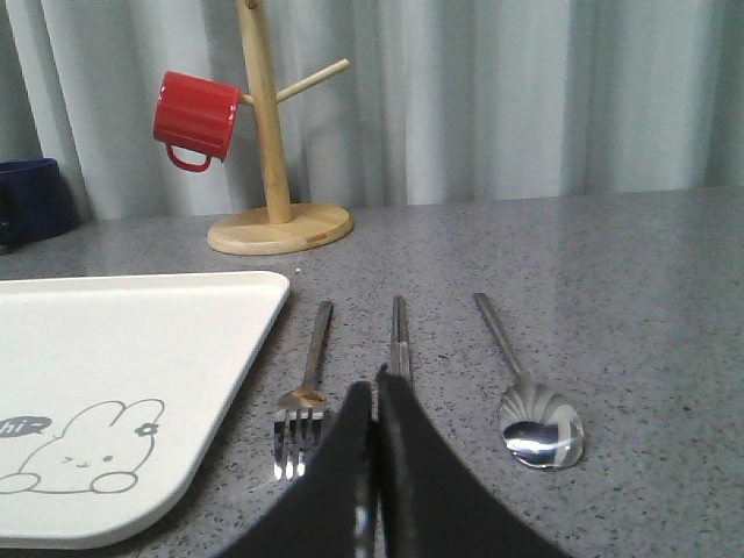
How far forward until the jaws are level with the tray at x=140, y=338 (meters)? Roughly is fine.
0.25 m.

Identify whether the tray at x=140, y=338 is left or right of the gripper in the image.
Left.

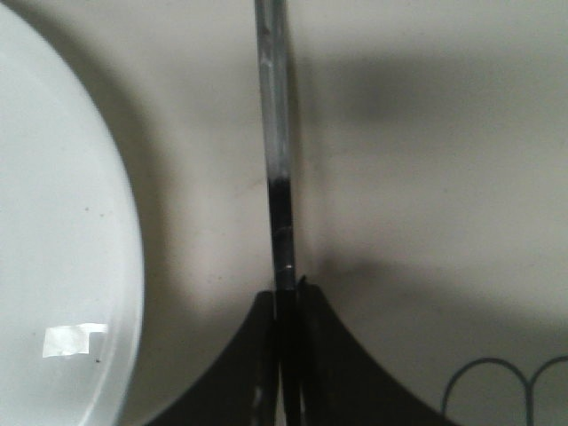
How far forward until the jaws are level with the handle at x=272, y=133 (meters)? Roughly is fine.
0.03 m.

